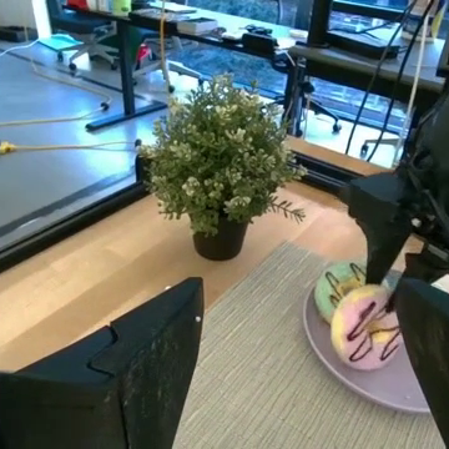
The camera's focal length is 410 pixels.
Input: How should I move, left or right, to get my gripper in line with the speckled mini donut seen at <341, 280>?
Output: right
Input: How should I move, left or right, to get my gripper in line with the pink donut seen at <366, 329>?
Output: right
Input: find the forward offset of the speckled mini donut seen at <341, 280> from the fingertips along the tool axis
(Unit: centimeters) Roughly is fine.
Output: ~31 cm
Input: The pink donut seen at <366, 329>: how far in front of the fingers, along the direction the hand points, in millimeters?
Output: ~247 mm
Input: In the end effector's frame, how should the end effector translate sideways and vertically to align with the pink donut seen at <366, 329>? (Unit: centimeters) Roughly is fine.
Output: right: 10 cm, down: 18 cm
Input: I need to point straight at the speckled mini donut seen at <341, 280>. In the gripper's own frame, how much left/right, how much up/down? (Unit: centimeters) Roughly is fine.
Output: right: 9 cm, down: 15 cm
